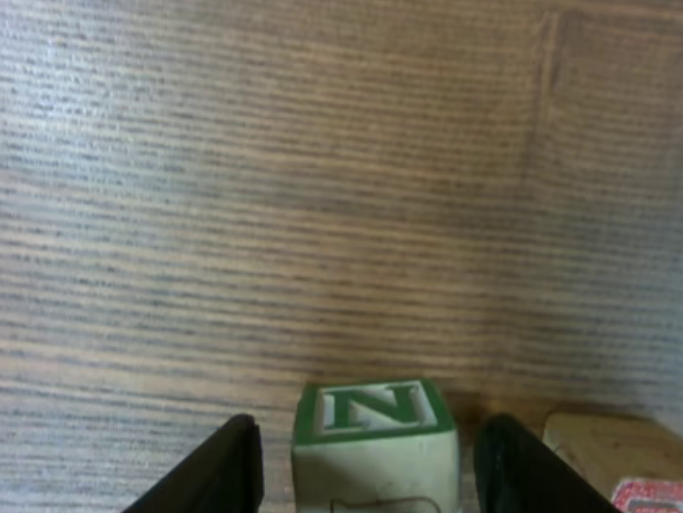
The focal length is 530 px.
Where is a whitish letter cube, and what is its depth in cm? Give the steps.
Position in the image: (373, 440)
Opposite edges: (293, 468), (457, 462)
Apparent size = √((457 - 293)² + (468 - 462)²) = 164 px
Actual size ≈ 2.8 cm
Depth = focal length · actual size / apparent size = 530 · 2.8 / 164 = 9.0 cm
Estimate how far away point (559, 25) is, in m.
0.117
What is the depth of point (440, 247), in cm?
11.9
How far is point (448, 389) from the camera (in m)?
0.123
